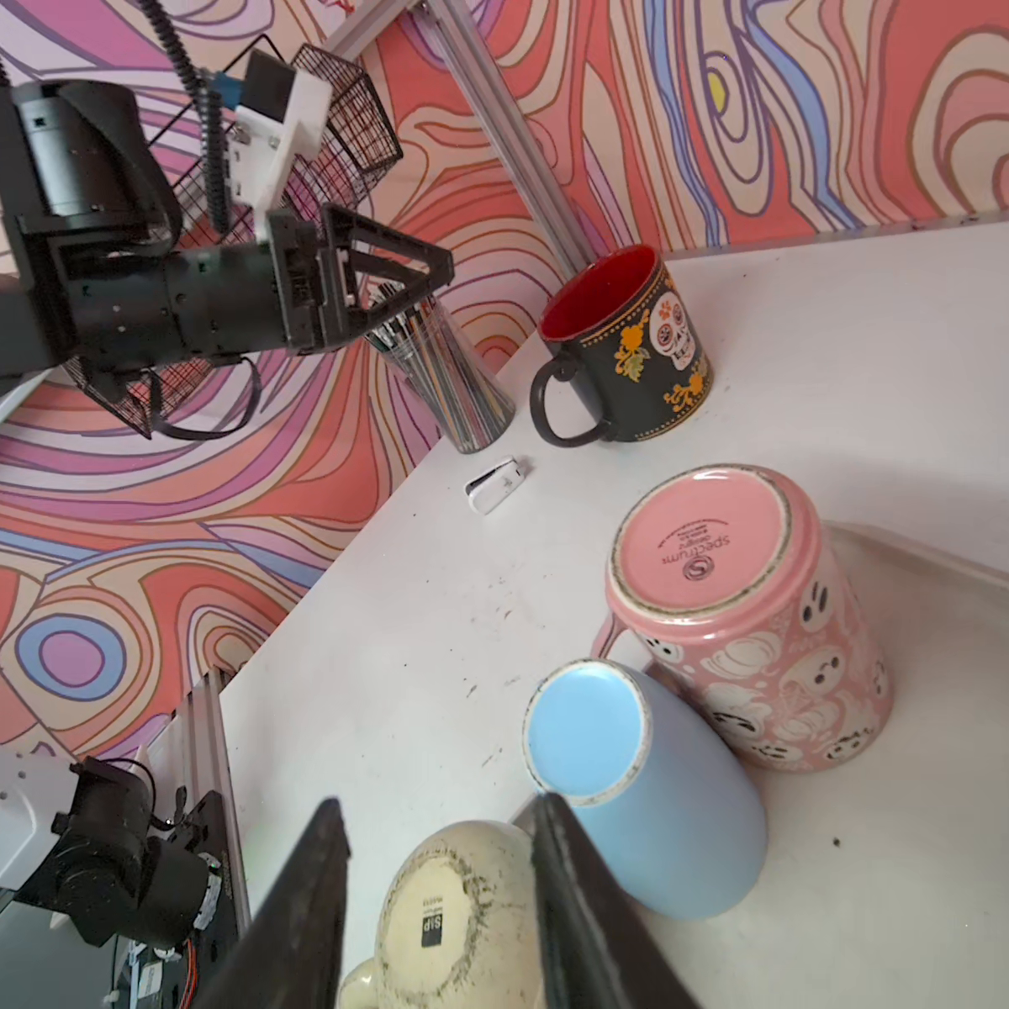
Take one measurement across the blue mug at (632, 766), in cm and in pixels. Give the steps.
Actual size: about 12.1 cm
Opposite edges: (554, 673), (742, 897)
Size in pixels = sqrt((742 - 554)^2 + (897 - 673)^2) = 292 px
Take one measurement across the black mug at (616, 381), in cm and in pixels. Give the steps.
Actual size: about 14.7 cm
Opposite edges: (570, 281), (643, 440)
Size in pixels = sqrt((643 - 570)^2 + (440 - 281)^2) = 175 px
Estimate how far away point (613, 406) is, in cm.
46.4
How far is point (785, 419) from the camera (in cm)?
39.8
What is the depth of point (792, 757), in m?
0.25
